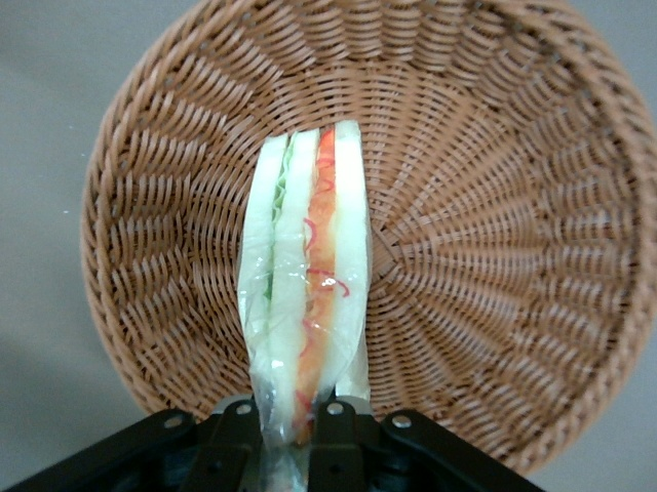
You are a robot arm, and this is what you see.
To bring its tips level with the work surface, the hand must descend 10 centimeters.
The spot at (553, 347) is 3 centimeters above the work surface.
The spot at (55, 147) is 0 centimeters above the work surface.
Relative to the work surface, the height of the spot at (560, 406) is 5 centimeters.
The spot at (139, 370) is 5 centimeters above the work surface.
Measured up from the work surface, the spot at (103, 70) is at 0 centimeters.
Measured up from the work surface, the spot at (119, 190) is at 5 centimeters.
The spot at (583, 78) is 6 centimeters above the work surface.
